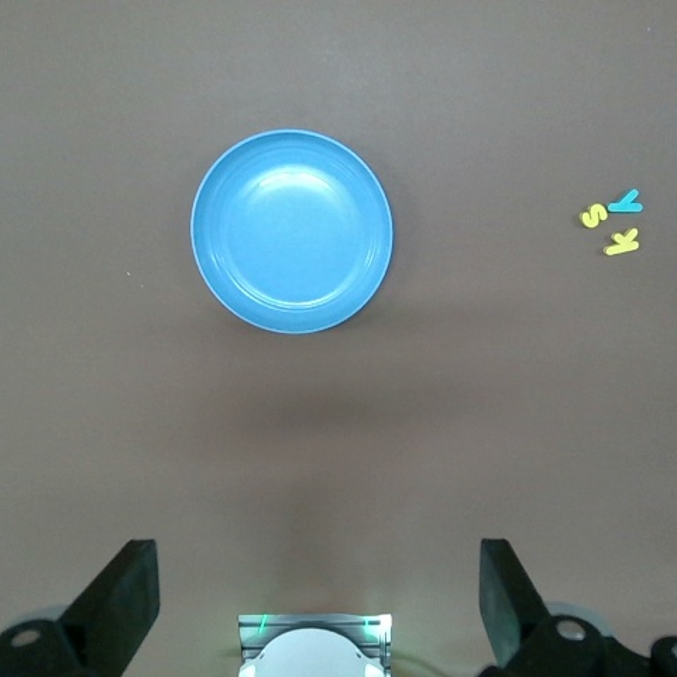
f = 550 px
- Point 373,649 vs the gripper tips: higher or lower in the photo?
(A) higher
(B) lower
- B
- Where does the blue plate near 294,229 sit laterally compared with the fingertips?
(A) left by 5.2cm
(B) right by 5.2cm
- A
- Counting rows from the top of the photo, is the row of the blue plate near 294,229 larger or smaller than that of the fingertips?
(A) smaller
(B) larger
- A
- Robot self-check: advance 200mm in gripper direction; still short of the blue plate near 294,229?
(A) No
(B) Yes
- B
